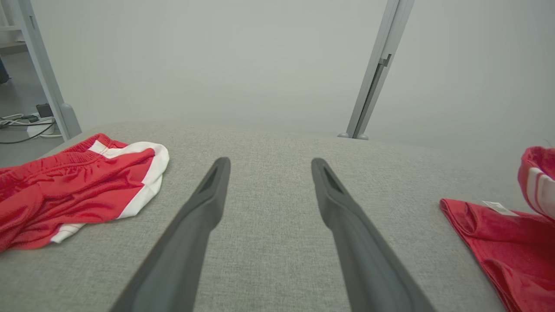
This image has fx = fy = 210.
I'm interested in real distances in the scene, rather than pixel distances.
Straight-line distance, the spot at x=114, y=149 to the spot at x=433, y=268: 393 millimeters.
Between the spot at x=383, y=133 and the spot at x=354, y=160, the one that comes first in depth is the spot at x=354, y=160.
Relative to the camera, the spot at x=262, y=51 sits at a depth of 599 millimeters.
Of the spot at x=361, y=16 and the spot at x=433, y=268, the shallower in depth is the spot at x=433, y=268.
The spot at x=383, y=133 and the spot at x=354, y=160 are 466 millimeters apart.
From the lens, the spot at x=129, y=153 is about 265 millimeters away.
